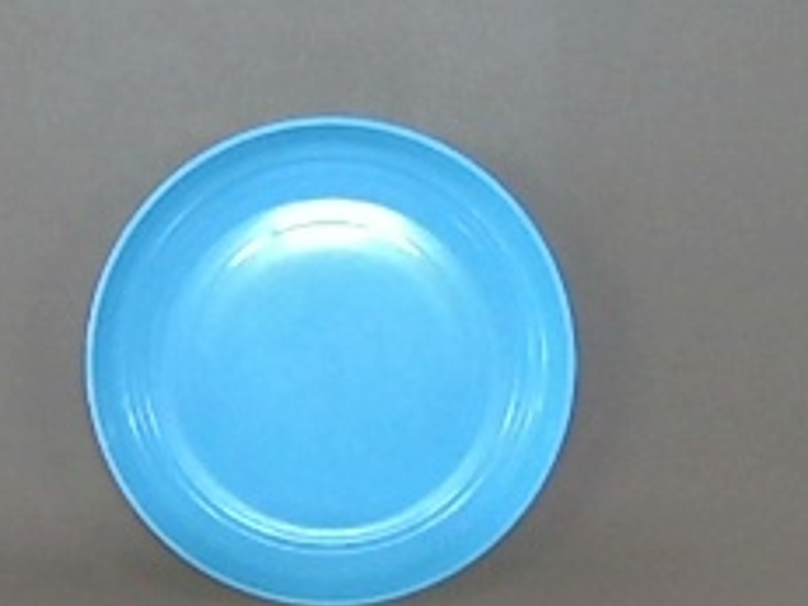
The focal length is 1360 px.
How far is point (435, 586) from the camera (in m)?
0.59
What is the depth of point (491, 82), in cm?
55.3
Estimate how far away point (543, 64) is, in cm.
55.2
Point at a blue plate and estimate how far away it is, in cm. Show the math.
Location: (330, 362)
Opposite edges: (85, 364), (575, 364)
Size in pixels = 575 − 85 = 490 px
True size ≈ 19.9 cm
Depth = focal length × true size ÷ size in pixels = 1360 × 19.9 ÷ 490 = 55.2 cm
